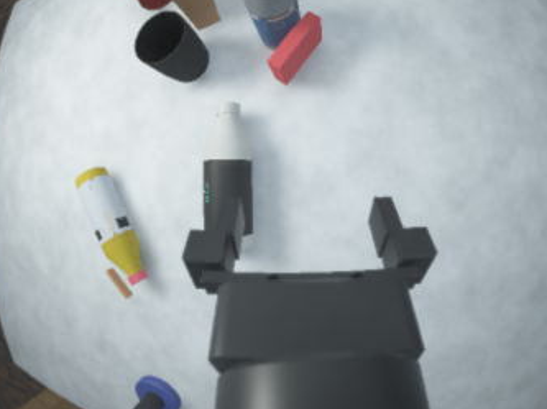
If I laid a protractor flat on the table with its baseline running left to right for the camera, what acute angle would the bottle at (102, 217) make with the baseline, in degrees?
59°

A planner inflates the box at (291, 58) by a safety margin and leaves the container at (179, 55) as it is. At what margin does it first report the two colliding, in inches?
3.8 inches

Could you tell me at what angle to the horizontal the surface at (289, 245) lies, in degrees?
0°

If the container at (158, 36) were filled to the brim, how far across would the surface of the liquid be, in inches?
2.8 inches

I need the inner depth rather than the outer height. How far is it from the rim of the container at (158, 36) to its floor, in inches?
3.4 inches

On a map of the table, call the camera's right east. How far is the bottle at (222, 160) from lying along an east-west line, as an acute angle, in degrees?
89°

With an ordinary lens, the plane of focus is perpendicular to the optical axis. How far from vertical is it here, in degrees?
79°

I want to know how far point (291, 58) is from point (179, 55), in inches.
5.2 inches

